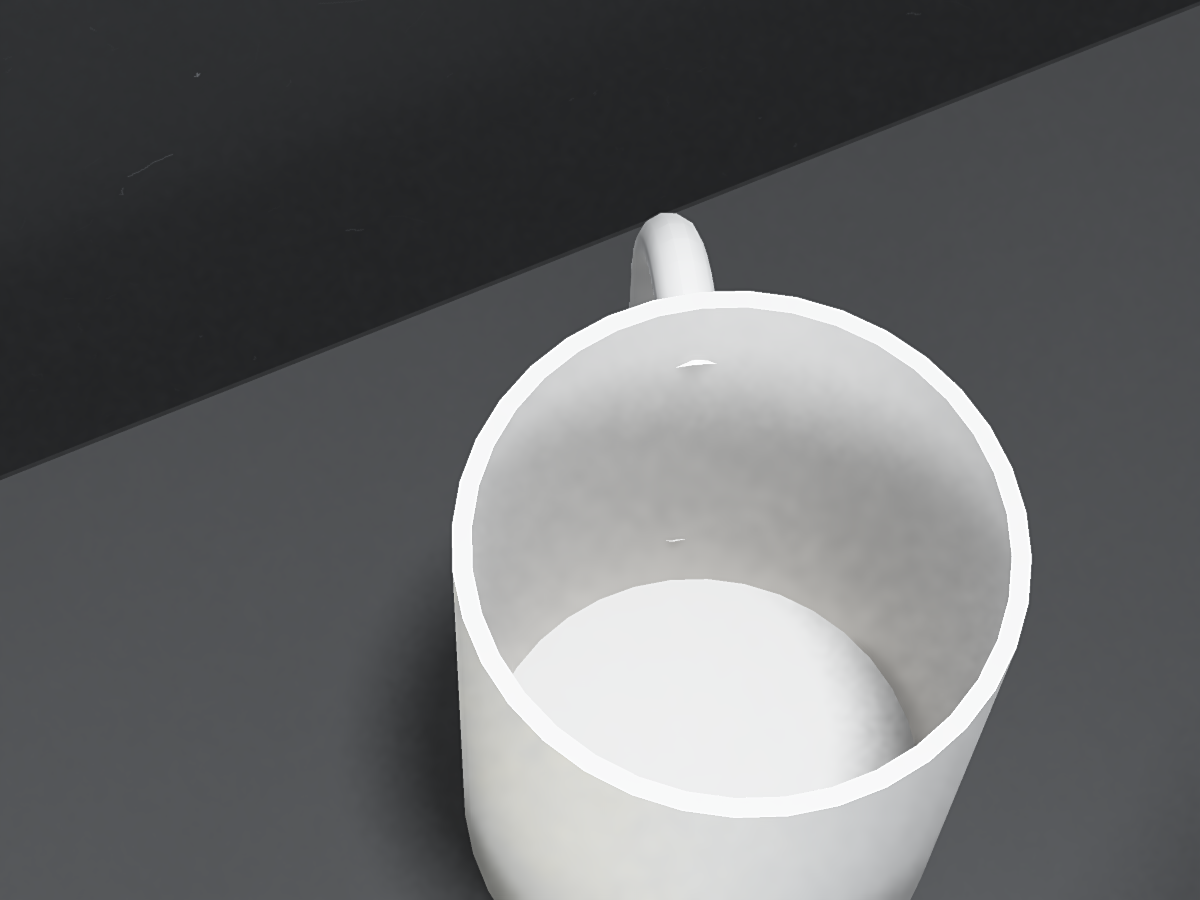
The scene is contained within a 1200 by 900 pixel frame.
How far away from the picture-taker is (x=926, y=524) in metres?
0.459

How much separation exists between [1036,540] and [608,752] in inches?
3.74

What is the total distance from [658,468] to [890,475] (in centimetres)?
4.3

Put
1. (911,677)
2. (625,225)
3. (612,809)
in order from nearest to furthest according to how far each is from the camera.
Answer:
1. (612,809)
2. (911,677)
3. (625,225)

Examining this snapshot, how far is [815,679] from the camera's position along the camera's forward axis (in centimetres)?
51.6

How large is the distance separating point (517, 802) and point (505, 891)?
5.4 cm

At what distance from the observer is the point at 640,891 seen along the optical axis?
432 millimetres

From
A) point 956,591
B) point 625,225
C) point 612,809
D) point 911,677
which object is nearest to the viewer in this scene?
point 612,809

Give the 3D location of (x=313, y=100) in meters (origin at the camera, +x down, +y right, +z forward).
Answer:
(-0.076, -0.063, 0.603)

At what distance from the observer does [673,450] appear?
0.474m

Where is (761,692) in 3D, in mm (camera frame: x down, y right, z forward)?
(45, 30, 514)

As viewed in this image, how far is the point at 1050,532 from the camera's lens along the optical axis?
0.535 metres

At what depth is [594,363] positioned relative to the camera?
434 millimetres

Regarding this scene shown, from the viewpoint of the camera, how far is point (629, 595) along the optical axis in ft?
1.714

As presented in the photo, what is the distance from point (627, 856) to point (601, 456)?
0.077m

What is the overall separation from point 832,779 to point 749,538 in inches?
1.84

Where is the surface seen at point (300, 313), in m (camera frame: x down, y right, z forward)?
(-0.034, -0.074, 0.678)

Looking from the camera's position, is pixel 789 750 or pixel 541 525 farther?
pixel 789 750

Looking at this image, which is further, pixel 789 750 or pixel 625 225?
pixel 625 225

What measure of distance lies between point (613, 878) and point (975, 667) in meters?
0.068

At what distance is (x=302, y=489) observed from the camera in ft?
1.756

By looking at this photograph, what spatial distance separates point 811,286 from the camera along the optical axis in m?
0.559
